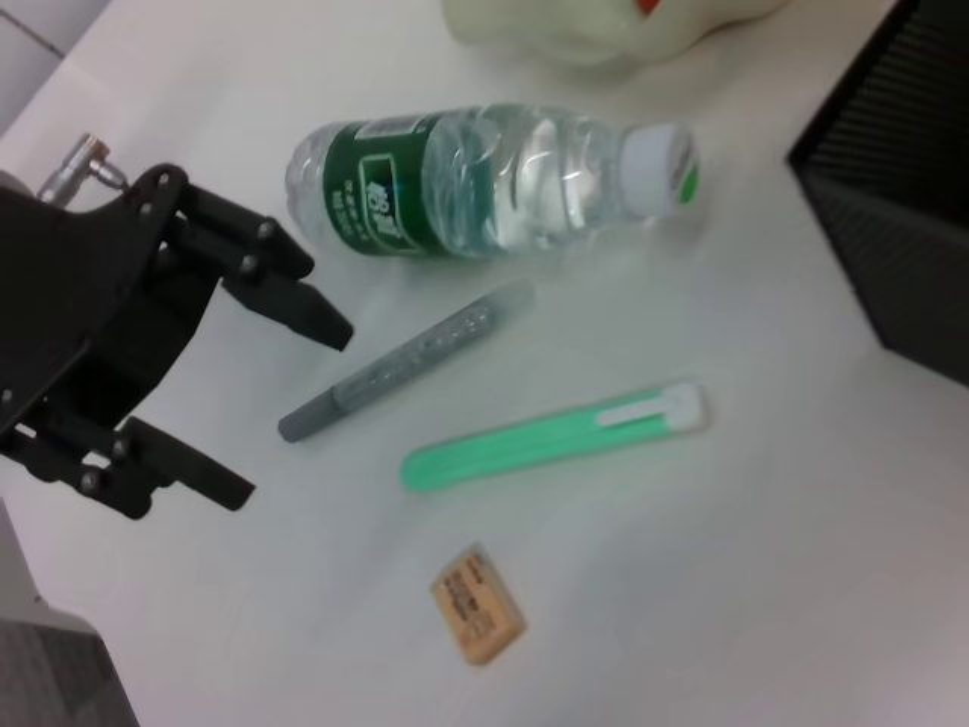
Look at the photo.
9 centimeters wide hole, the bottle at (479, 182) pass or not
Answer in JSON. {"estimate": true}
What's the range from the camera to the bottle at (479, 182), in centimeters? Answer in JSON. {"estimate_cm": 34}
